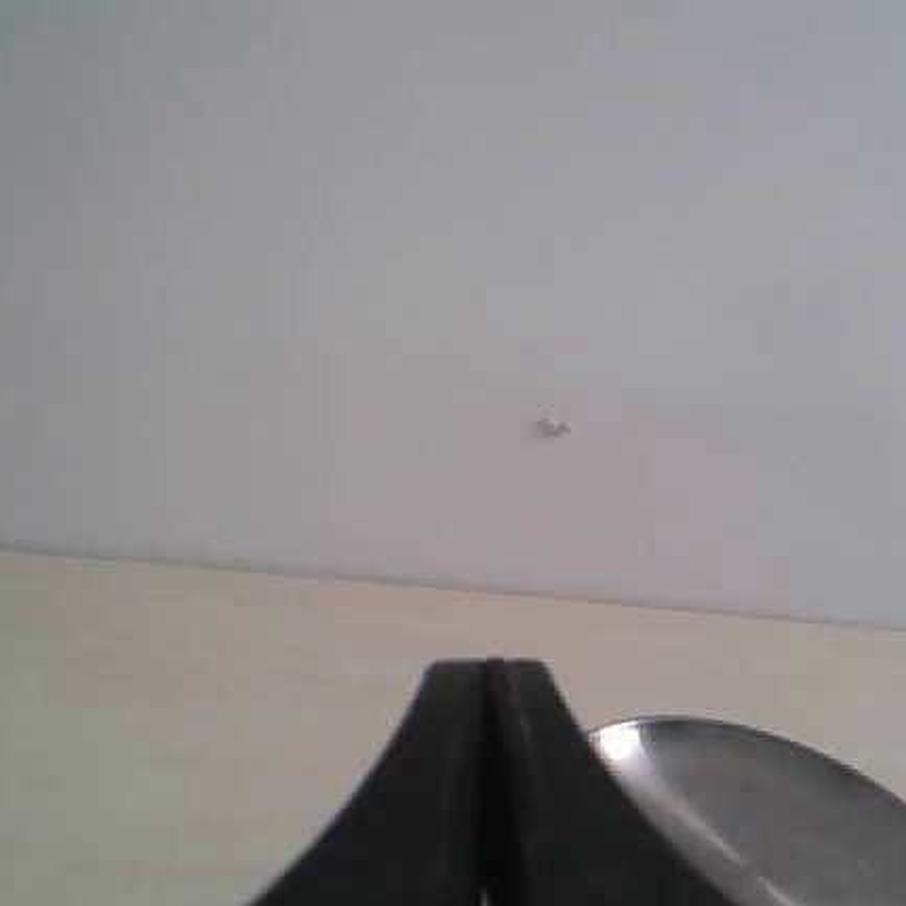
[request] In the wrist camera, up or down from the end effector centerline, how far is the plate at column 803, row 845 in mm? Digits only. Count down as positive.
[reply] 281
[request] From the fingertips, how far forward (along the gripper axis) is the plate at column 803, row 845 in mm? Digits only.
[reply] 307
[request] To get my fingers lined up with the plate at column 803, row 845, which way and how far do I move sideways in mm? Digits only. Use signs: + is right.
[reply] 154
